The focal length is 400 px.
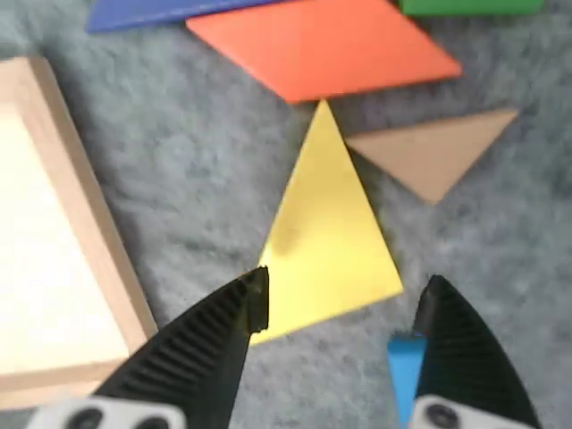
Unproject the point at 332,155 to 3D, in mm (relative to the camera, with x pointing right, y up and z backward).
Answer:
(11, 18, -119)

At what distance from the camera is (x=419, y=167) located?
11.9cm

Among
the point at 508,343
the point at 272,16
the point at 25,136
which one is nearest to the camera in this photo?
the point at 272,16

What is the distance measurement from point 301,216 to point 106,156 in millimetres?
65

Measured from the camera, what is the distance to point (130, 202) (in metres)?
0.14

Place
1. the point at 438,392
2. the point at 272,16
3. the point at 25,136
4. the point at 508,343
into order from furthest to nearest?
the point at 508,343, the point at 25,136, the point at 272,16, the point at 438,392

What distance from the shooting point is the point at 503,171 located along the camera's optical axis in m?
0.12

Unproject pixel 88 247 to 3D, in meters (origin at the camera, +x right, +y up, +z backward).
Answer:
(-0.066, -0.010, -0.130)

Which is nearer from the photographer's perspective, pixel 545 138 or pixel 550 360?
pixel 545 138

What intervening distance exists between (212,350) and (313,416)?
9.7 cm

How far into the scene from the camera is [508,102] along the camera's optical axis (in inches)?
4.61

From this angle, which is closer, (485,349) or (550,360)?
(485,349)

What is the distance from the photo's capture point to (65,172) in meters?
0.12

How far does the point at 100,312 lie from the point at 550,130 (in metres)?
0.16

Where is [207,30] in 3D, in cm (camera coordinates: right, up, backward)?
(-2.3, 4.8, -10.5)

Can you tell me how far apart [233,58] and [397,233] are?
0.07 m

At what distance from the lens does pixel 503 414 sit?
2.88 inches

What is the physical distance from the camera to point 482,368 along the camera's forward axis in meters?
0.08

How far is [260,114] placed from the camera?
12.1cm

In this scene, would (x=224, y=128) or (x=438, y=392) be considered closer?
(x=438, y=392)

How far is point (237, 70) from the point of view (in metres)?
0.12

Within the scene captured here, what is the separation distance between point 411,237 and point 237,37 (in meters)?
0.08

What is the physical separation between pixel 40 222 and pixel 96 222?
25 mm
